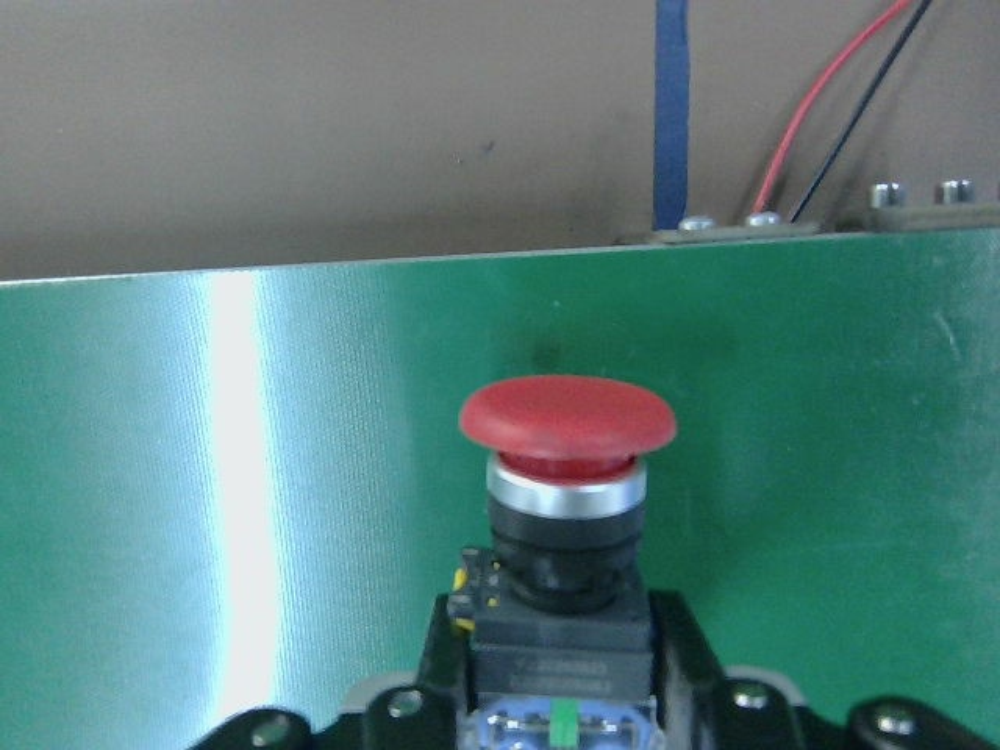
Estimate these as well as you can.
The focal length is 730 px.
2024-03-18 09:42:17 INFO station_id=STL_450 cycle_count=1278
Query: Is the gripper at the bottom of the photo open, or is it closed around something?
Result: Closed around an object
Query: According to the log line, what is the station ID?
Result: STL_450
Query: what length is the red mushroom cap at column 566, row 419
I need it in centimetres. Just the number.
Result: 4.1
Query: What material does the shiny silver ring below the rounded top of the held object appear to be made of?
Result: Metal, by appearance
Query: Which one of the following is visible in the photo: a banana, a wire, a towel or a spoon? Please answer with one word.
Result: Wire
